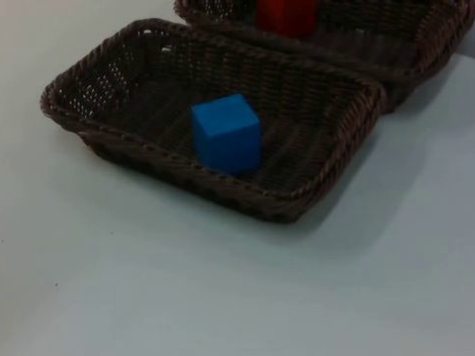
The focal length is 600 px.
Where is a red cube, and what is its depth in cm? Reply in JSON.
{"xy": [292, 19], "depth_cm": 68.8}
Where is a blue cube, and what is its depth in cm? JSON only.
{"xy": [226, 126], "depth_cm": 53.2}
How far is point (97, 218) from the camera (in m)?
0.555
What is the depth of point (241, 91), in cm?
63.3
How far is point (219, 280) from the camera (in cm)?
49.9
